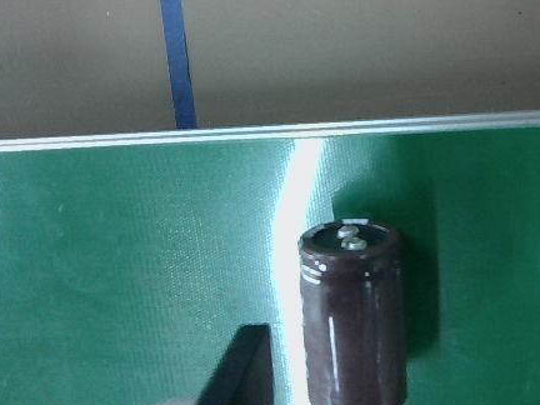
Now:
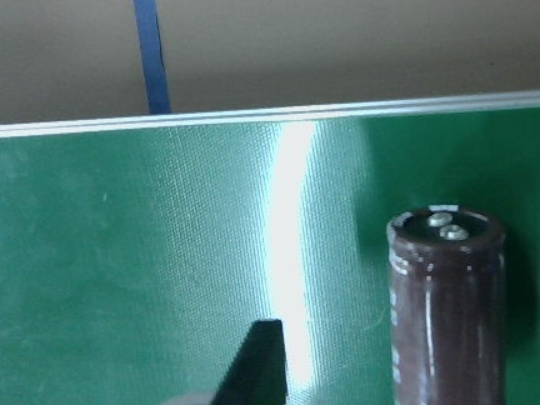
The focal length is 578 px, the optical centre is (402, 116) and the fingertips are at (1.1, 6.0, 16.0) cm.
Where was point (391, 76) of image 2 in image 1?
[405, 94]
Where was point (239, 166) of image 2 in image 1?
[237, 180]
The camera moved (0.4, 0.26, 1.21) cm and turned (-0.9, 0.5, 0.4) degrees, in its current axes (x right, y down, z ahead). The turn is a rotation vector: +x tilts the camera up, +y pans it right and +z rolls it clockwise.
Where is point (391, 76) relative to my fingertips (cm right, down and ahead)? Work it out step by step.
Match in image 1: (405, 94)
Lens distortion: small, but the parallax is too slight for a reliable depth
Depth ≈ 23.1 cm
Right of the camera = (x - centre x) · depth / focal length = (391 - 402) · 23.1 / 578 = -0.4 cm
Down from the camera = (y - centre y) · depth / focal length = (76 - 116) · 23.1 / 578 = -1.6 cm
From the fingertips = (right, down, depth) - fingertips = (-0.4, -1.6, 23.1) - (1.1, 6.0, 16.0) = (-1.5, -7.6, 7.1) cm
If I closed now, would that point be between the fingertips? no
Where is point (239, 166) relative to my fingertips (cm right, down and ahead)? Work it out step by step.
Match in image 1: (237, 180)
Lens distortion: small
Without the rotation = (237, 180) rotated by (0.9, -0.5, -0.4) degrees = (232, 172)
Disparity in x = 232 - 239 = -7 px, too small to triangulate
Depth ≈ 18.1 cm
Right of the camera = (x - centre x) · depth / focal length = (239 - 402) · 18.1 / 578 = -5.1 cm
Down from the camera = (y - centre y) · depth / focal length = (166 - 116) · 18.1 / 578 = 1.6 cm
From the fingertips = (right, down, depth) - fingertips = (-5.1, 1.6, 18.1) - (1.1, 6.0, 16.0) = (-6.2, -4.4, 2.1) cm
If I closed now, would that point be between the fingertips? no
